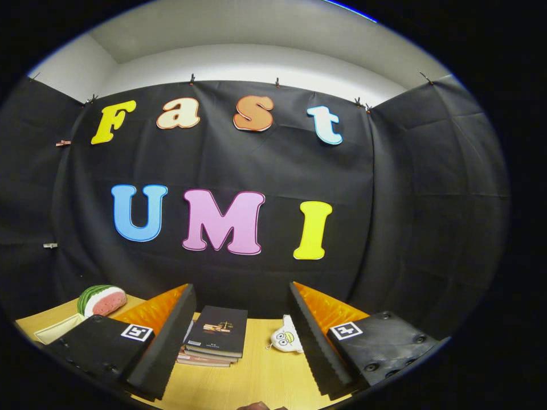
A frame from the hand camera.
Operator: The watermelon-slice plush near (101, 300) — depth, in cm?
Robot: Depth: 39 centimetres.
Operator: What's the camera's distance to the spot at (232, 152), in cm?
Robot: About 83 centimetres.
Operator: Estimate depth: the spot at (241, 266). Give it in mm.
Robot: 818 millimetres from the camera.
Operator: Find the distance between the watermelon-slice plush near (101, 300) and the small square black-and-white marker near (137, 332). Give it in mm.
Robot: I'd say 777 millimetres.
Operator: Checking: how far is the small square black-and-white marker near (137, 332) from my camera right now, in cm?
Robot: Roughly 5 centimetres from the viewpoint.
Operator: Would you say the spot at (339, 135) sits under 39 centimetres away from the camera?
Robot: Nope
